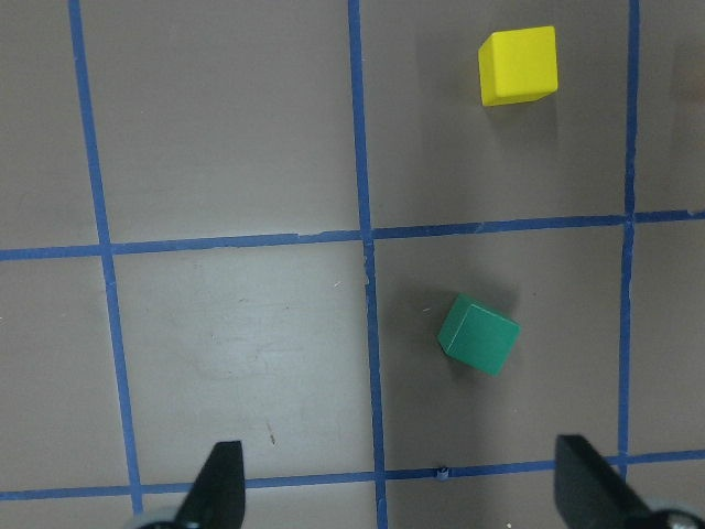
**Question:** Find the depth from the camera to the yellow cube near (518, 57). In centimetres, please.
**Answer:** 40.4

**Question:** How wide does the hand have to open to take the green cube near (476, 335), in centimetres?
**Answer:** 6.2

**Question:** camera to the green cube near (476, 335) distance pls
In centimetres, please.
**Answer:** 43.4

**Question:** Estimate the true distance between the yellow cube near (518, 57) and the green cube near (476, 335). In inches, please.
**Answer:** 9.0

